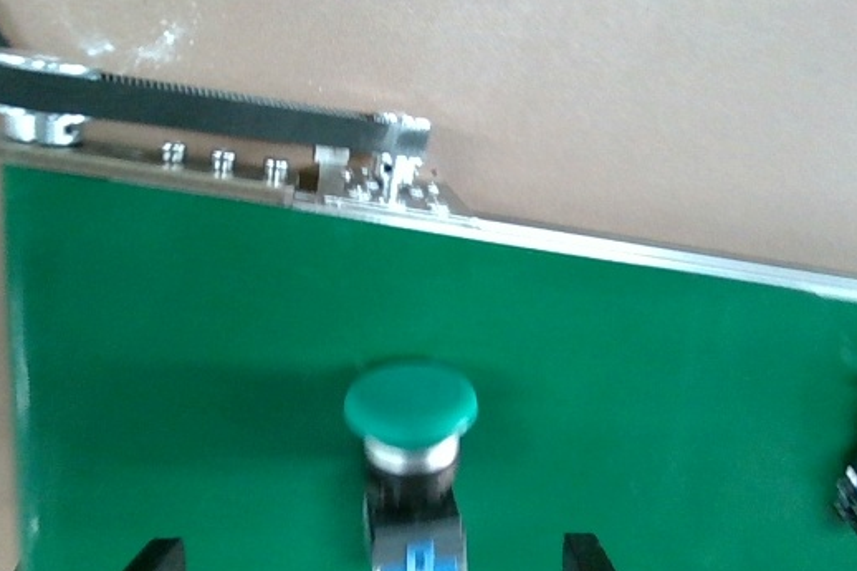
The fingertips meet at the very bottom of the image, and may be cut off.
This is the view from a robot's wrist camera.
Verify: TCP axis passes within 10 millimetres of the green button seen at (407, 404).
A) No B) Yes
A
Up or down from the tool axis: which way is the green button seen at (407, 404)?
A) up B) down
A
